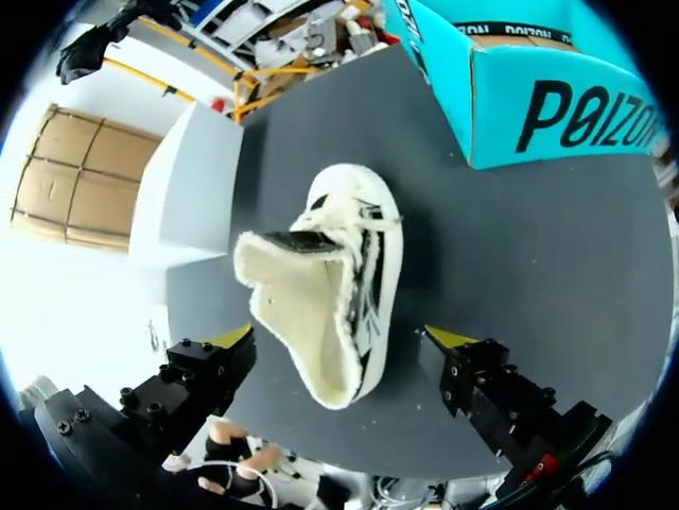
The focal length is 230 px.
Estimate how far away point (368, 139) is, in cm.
26.7
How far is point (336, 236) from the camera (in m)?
0.17
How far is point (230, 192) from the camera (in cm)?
39.2
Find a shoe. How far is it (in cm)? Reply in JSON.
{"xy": [321, 276], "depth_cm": 23.9}
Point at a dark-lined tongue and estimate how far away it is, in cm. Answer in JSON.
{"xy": [302, 241], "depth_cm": 15.1}
